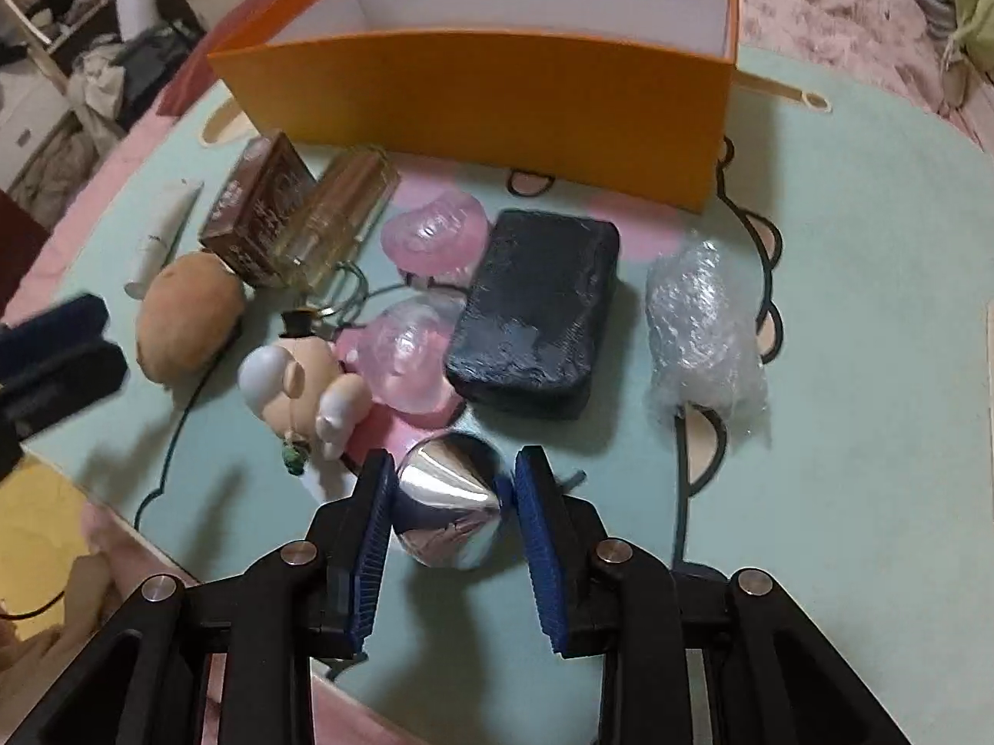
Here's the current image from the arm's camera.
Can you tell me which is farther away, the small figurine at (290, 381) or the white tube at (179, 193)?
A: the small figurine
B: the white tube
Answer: B
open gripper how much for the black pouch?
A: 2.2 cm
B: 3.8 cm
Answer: B
